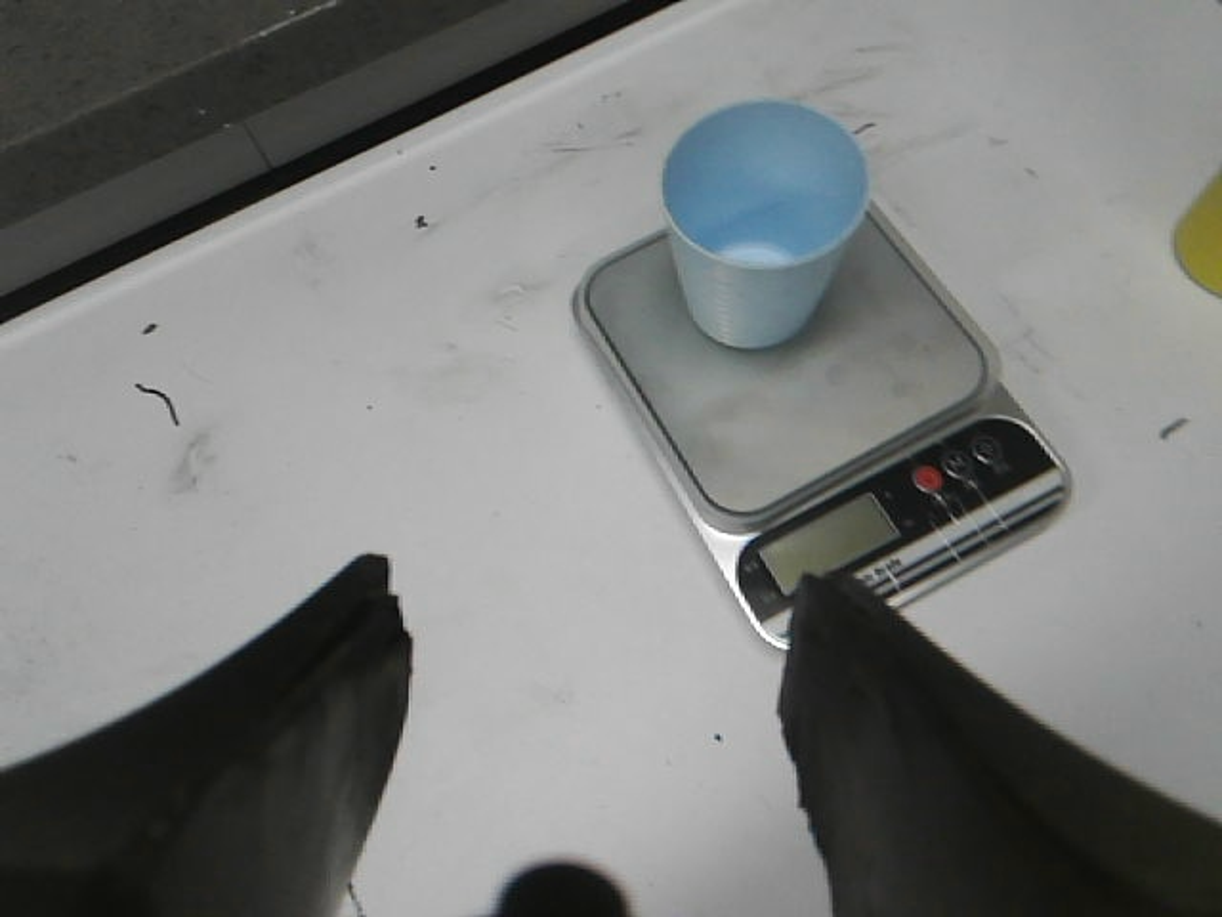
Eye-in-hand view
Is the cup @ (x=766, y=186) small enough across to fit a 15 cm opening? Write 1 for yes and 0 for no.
1
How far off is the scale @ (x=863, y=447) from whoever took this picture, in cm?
38.2
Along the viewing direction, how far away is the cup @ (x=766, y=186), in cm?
38.1
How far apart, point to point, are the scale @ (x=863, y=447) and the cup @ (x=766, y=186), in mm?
114
